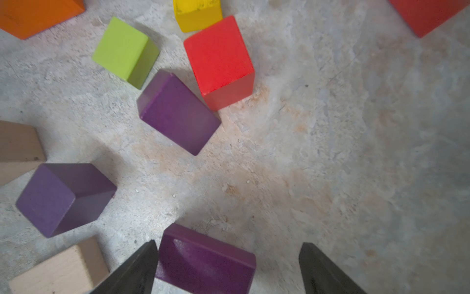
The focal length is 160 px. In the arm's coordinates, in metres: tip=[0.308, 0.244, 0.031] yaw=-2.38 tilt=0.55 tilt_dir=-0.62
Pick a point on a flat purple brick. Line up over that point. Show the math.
Flat purple brick: at (203, 260)
Where the gripper would land: (230, 246)
Offset right in the picture: about -0.014 m
Offset up in the picture: about -0.006 m
Picture right, in the arm's axes = (cos(yaw), sin(yaw)) = (cos(-2.38), sin(-2.38)) = (-0.724, -0.690)
Picture up, in the arm's axes = (-sin(yaw), cos(yaw)) = (0.690, -0.724)
Move = offset right * picture right + offset up * picture up = -0.014 * (-0.724, -0.690) + (-0.006) * (0.690, -0.724) = (0.006, 0.014) m
Target = tip + move = (0.308, 0.244) + (0.006, 0.014) = (0.314, 0.258) m
Length of the move = sqrt(0.006^2 + 0.014^2) = 0.015 m
Lined up already (within 0.02 m)? 0.015 < 0.02, so yes
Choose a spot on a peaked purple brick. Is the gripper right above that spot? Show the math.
Peaked purple brick: at (178, 112)
Where the gripper would land: (230, 246)
Offset right in the picture: about -0.029 m
Offset up in the picture: about 0.072 m
Picture right, in the arm's axes = (cos(yaw), sin(yaw)) = (cos(-2.38), sin(-2.38)) = (-0.724, -0.690)
Picture up, in the arm's axes = (-sin(yaw), cos(yaw)) = (0.690, -0.724)
Move = offset right * picture right + offset up * picture up = -0.029 * (-0.724, -0.690) + 0.072 * (0.690, -0.724) = (0.071, -0.032) m
Target = tip + move = (0.308, 0.244) + (0.071, -0.032) = (0.379, 0.212) m
Length of the move = sqrt(0.071^2 + (-0.032)^2) = 0.078 m
Lined up (within 0.02 m)? 0.078 >= 0.02, so no
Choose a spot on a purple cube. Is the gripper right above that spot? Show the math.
Purple cube: at (64, 198)
Where the gripper would land: (230, 246)
Offset right in the picture: about -0.093 m
Offset up in the picture: about 0.026 m
Picture right, in the arm's axes = (cos(yaw), sin(yaw)) = (cos(-2.38), sin(-2.38)) = (-0.724, -0.690)
Picture up, in the arm's axes = (-sin(yaw), cos(yaw)) = (0.690, -0.724)
Move = offset right * picture right + offset up * picture up = -0.093 * (-0.724, -0.690) + 0.026 * (0.690, -0.724) = (0.085, 0.045) m
Target = tip + move = (0.308, 0.244) + (0.085, 0.045) = (0.393, 0.289) m
Length of the move = sqrt(0.085^2 + 0.045^2) = 0.096 m
Lined up (within 0.02 m)? 0.096 >= 0.02, so no
